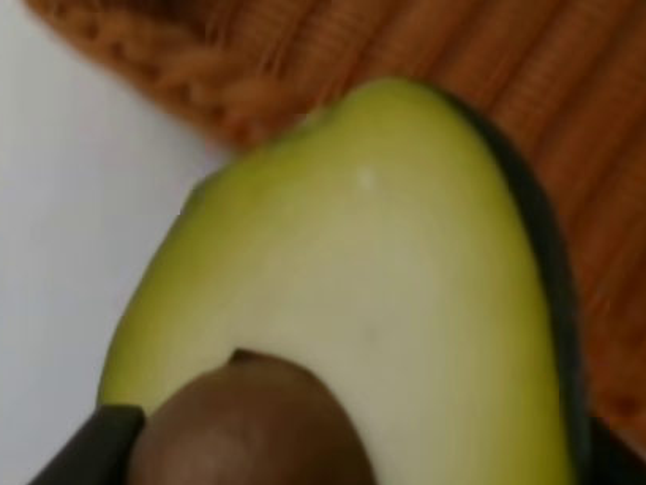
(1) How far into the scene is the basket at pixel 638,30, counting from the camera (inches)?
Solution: 13.7 in.
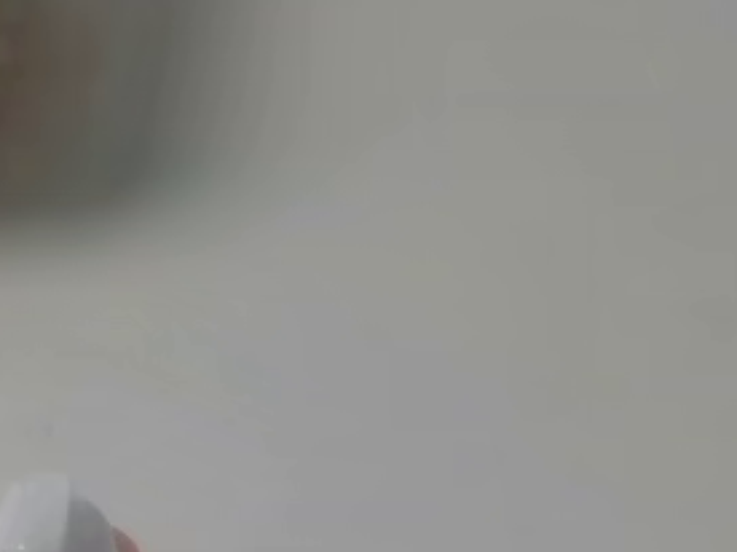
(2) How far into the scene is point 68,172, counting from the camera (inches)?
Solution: 21.3 in.
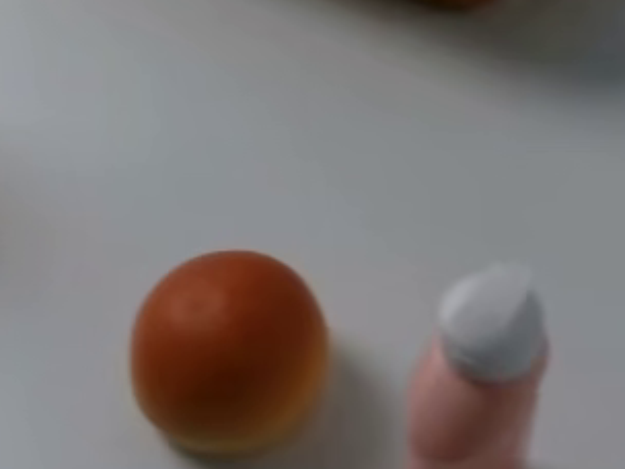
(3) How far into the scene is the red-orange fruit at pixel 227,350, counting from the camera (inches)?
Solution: 15.1 in.
